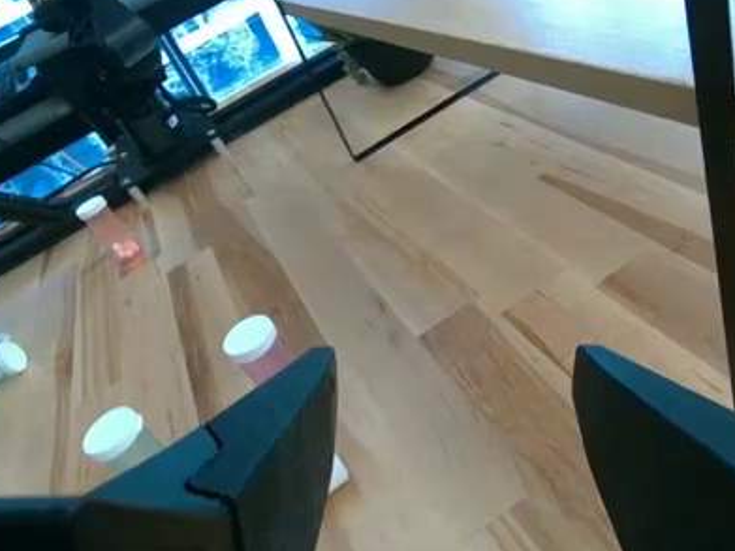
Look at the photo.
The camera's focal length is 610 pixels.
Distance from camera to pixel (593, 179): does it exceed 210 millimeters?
Yes

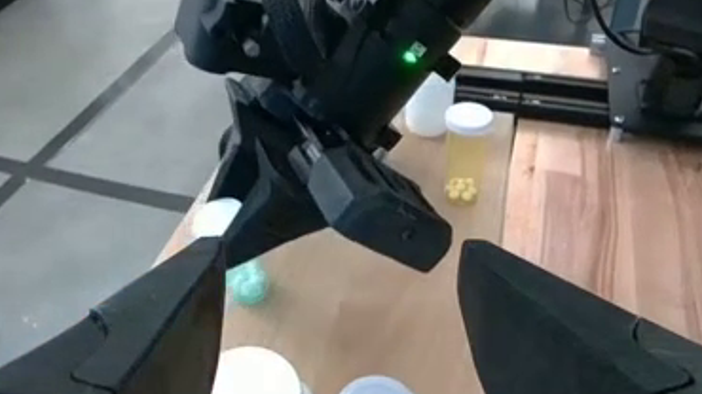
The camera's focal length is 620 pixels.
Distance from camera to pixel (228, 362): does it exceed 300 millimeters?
No

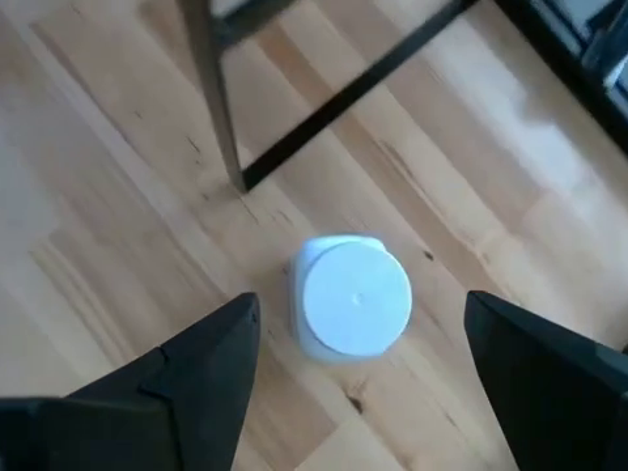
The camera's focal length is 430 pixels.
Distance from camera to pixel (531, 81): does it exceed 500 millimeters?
No

